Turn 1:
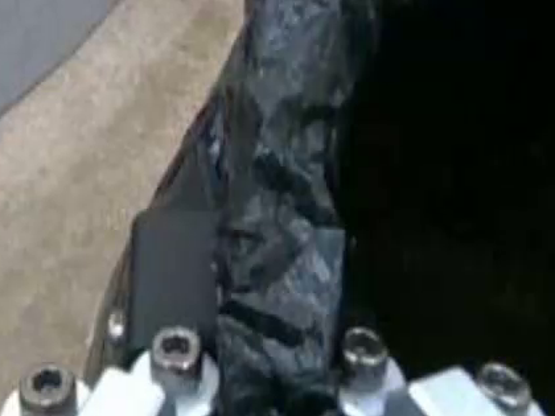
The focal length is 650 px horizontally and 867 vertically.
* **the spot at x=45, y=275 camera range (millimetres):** 532
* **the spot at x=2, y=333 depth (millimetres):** 495
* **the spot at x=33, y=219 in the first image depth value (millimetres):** 557
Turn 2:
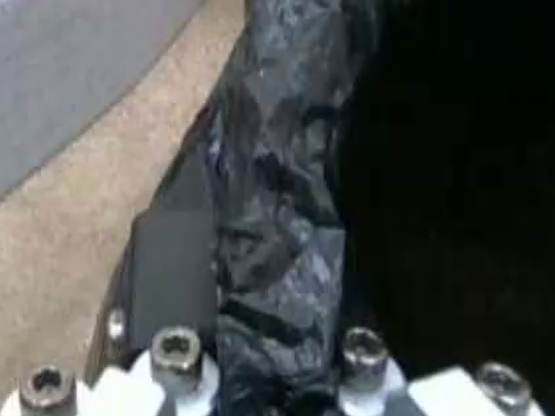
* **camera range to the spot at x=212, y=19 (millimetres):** 817
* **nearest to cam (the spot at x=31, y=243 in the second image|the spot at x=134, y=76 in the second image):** spot at x=31, y=243 in the second image
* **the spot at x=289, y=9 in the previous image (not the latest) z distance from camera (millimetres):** 114
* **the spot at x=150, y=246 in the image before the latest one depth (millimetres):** 107
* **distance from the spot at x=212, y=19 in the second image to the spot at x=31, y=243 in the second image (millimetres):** 347
